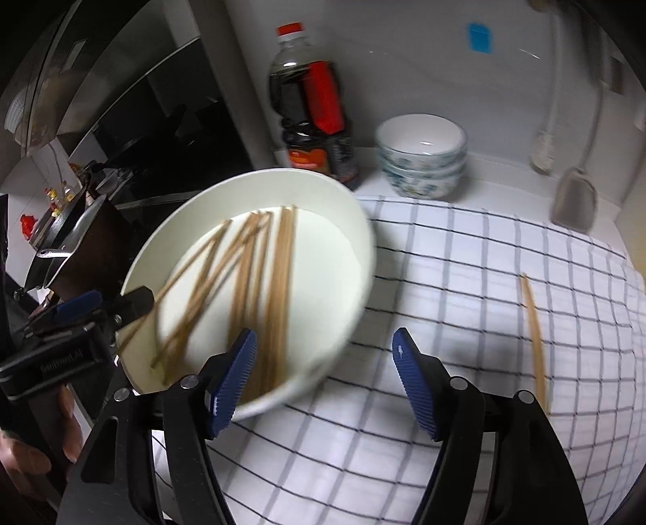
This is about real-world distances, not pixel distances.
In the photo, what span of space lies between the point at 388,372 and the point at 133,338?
27.1 centimetres

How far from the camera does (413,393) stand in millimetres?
85

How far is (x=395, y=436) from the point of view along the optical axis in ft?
0.57

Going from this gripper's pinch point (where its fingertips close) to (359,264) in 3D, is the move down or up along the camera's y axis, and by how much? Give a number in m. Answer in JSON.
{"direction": "up", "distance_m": 0.047}

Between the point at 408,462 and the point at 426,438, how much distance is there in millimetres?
26

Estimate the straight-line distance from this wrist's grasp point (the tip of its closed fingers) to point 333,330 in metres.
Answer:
0.09

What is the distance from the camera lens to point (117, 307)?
105 mm

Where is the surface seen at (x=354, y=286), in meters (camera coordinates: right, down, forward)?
(0.029, 0.010, 0.237)

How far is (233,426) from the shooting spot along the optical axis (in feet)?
0.65

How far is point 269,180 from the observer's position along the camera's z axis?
11.76 inches

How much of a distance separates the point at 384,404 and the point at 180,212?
33.5 centimetres

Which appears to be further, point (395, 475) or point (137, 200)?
point (137, 200)

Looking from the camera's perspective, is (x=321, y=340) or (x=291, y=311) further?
(x=291, y=311)

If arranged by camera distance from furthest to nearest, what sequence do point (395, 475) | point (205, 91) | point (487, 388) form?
point (205, 91) > point (487, 388) > point (395, 475)

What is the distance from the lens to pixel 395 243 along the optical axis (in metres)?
0.28

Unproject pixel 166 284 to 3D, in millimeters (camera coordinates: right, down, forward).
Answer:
(-217, 12, 295)

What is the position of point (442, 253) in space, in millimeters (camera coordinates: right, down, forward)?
(137, -25, 264)

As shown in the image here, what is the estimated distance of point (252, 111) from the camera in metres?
0.34

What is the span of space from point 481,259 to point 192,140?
1.579 ft

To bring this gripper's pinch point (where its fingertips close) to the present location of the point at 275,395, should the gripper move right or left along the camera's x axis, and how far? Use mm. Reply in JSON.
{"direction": "left", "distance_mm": 30}

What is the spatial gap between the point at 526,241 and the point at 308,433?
32.6cm

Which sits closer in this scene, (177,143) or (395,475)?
(395,475)

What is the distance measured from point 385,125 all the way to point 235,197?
22.8cm

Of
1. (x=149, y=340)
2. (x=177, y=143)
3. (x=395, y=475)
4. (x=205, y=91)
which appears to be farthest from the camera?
(x=177, y=143)

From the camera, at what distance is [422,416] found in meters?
0.07

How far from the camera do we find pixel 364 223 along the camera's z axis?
202mm

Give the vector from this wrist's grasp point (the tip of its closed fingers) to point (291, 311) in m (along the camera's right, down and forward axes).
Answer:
(-0.032, -0.002, 0.106)
